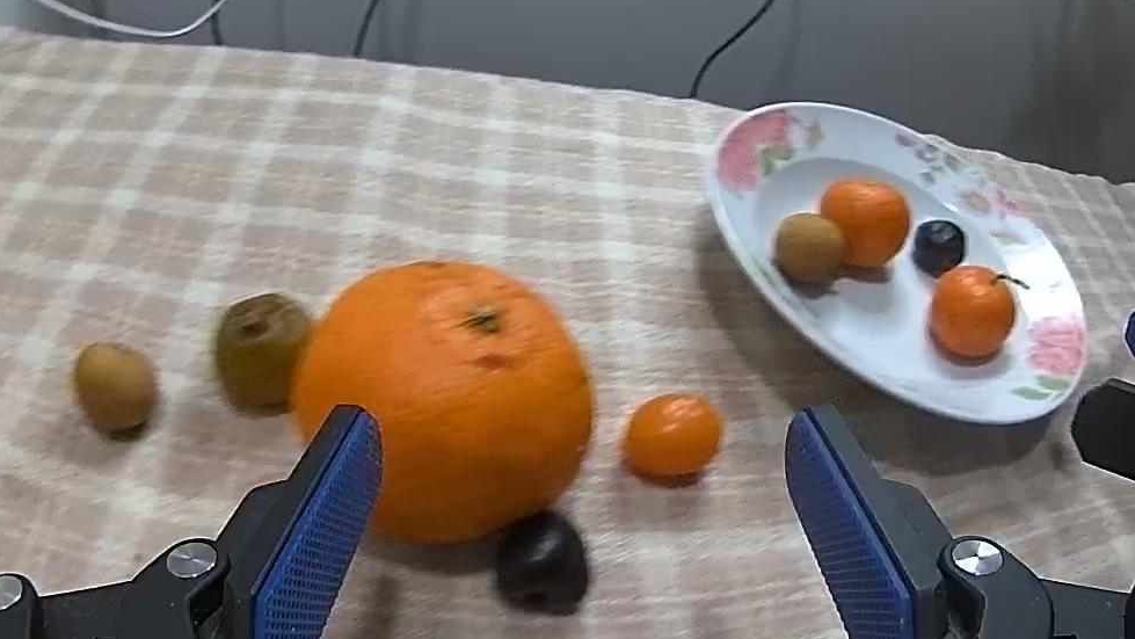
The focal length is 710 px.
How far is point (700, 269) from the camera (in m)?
0.275
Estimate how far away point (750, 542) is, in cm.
19.2
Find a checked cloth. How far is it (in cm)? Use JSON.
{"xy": [249, 179], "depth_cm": 25.6}
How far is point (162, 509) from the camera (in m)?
0.157
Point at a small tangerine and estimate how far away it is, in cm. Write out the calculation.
Position in the image: (670, 436)
Endpoints: (621, 440), (722, 440)
Size in pixels = 722 − 621 = 101 px
Physical size ≈ 2.9 cm
Distance = focal length × physical size ÷ size in pixels = 710 × 2.9 ÷ 101 = 20.4 cm
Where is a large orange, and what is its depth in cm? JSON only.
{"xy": [441, 399], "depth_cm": 14.6}
